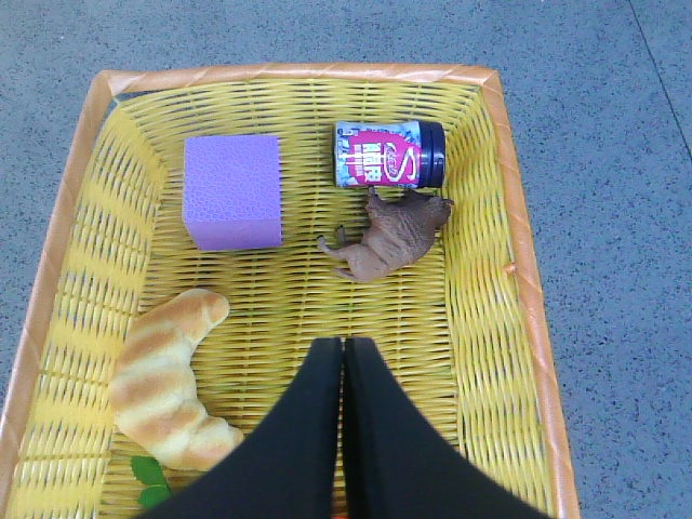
Input: how far is it the yellow basket at (492, 281) to the spot at (55, 422)
In centimetres, please.
Output: 26.9
Input: how far is it the spot at (269, 42) to the spot at (653, 44)
In centimetres, please.
Output: 34.0
Input: How far is the yellow basket at (492, 281) from where the picture was taken, in centimetres?
Output: 33.9
Input: What is the depth value of the spot at (18, 199), in centimetres?
Output: 41.2
